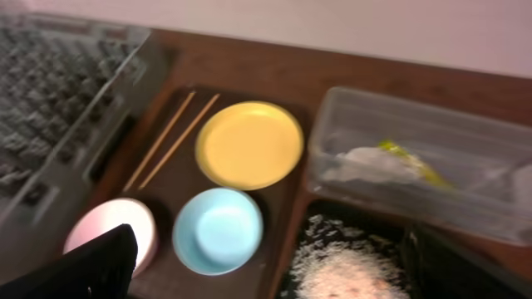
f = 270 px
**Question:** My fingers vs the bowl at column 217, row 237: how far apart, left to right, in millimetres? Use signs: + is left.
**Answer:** +71

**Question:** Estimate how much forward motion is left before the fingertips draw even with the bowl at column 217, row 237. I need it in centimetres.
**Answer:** 24.1

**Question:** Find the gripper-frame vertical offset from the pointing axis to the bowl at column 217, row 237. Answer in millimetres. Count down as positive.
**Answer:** +219

